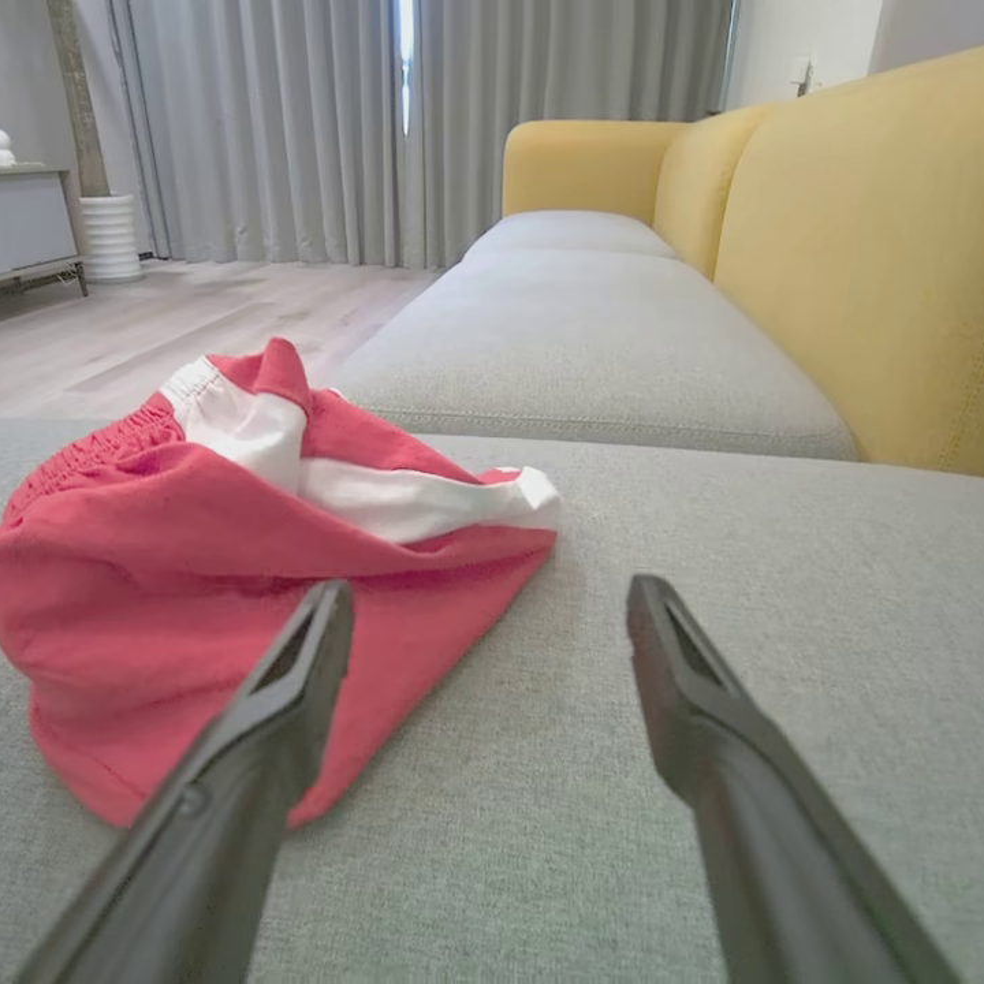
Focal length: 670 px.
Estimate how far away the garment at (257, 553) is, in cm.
20.6
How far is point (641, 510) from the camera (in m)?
0.364
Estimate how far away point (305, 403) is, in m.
0.214
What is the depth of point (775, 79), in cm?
220.3
